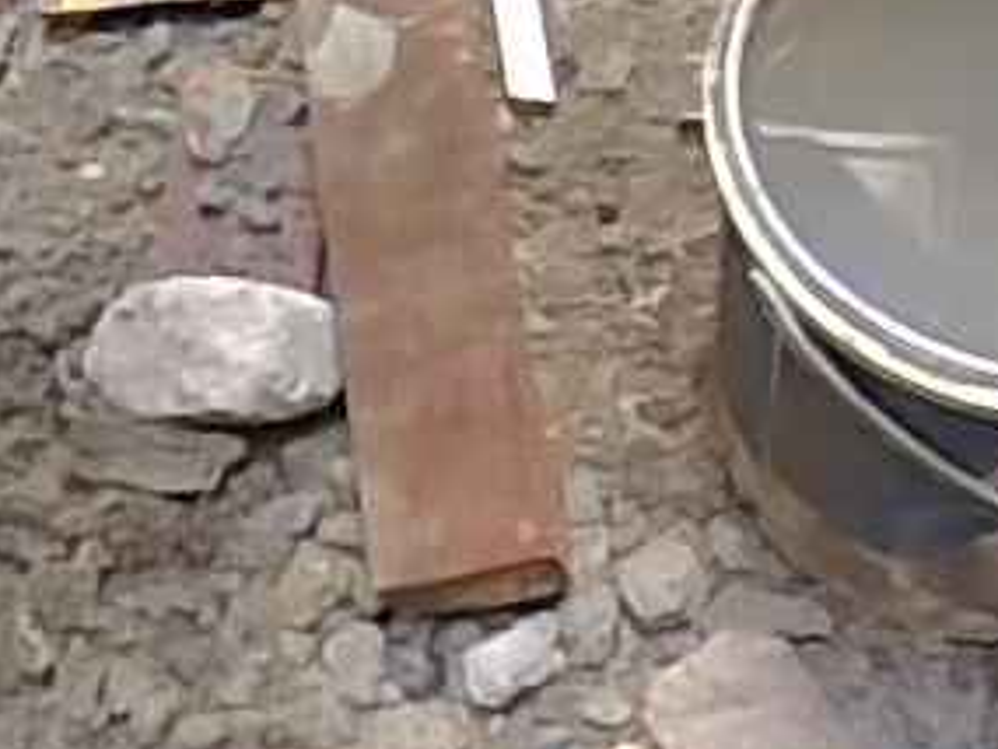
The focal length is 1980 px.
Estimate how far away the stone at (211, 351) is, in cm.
66.0
